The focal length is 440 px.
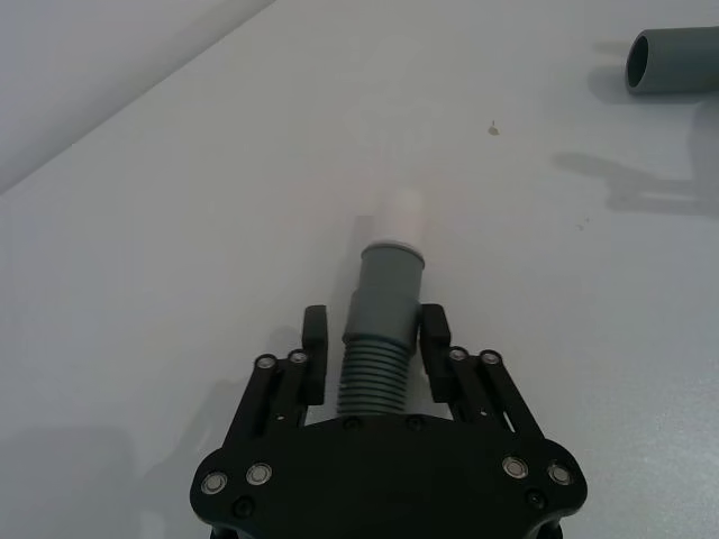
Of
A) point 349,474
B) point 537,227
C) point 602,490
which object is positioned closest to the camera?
point 349,474

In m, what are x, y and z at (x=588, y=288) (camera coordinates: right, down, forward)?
(0.093, 0.007, 0.179)

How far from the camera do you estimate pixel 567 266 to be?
0.601 feet

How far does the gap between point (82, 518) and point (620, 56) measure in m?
0.327

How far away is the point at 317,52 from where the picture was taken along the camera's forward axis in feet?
0.790

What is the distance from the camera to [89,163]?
0.658 ft

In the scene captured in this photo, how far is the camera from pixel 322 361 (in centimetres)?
14.6

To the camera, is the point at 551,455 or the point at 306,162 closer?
the point at 551,455

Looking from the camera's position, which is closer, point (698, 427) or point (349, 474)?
point (349, 474)

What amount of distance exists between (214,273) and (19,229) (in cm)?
8.8

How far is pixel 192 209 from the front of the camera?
0.189m

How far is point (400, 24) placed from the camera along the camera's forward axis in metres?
0.256

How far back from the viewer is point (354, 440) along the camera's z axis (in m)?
0.105

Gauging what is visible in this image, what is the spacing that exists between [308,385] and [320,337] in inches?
0.69

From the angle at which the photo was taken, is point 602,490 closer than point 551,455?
No

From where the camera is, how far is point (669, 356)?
16.6cm

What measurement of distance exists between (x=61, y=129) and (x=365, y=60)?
168mm

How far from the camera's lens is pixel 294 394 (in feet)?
0.428

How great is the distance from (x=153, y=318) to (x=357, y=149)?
0.116 metres

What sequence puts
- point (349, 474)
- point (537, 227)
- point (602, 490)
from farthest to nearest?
1. point (537, 227)
2. point (602, 490)
3. point (349, 474)

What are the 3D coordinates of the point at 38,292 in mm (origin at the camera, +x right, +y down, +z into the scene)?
(-125, 8, 171)

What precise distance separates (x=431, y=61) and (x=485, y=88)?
3.4 cm

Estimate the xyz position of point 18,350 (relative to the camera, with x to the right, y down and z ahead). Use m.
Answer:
(-0.125, 0.029, 0.161)
